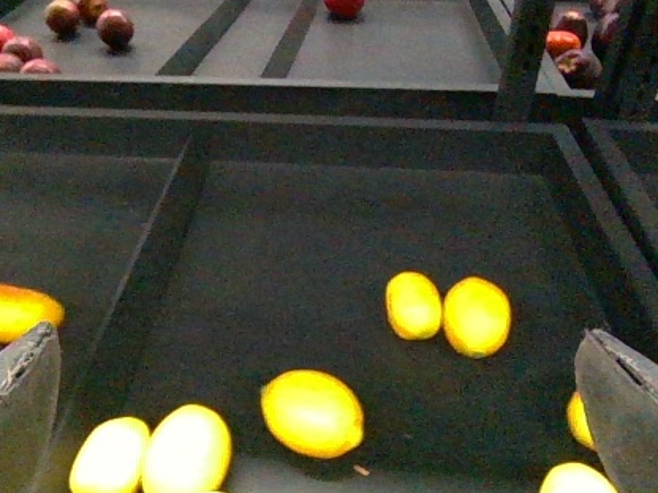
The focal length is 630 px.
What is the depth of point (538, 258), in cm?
77.1
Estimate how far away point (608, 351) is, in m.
0.093
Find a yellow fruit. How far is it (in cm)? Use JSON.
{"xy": [313, 413], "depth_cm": 53.9}
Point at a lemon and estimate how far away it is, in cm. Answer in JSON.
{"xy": [478, 310], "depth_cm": 63.3}
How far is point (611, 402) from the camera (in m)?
0.092
